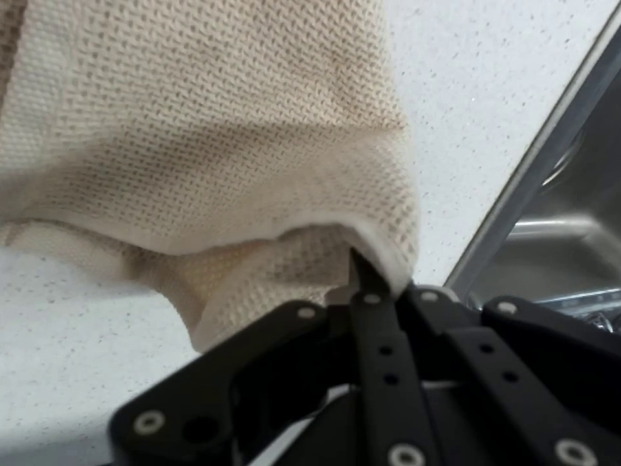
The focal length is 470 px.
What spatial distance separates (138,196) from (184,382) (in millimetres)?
140

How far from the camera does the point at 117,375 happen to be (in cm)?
34.1

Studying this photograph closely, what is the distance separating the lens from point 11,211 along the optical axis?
0.690 feet

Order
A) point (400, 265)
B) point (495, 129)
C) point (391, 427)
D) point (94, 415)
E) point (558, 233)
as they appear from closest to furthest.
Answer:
point (391, 427) → point (400, 265) → point (495, 129) → point (94, 415) → point (558, 233)

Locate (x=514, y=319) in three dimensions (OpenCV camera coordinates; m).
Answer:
(0.049, 0.021, 0.117)

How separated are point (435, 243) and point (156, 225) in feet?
0.813

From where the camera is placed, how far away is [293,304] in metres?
0.125

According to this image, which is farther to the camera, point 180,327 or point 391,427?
point 180,327

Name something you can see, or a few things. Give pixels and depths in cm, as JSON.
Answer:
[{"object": "steel sink", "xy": [574, 213], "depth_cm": 69.0}]

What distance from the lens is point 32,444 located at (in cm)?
35.3

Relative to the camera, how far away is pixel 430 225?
0.377 metres

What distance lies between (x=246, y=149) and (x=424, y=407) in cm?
15.6

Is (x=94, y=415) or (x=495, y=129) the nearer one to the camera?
(x=495, y=129)

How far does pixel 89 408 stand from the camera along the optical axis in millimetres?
351

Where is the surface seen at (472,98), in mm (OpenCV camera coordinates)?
(103, -86, 306)

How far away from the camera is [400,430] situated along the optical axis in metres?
0.075

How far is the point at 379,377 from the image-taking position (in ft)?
0.292

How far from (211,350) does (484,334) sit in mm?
59
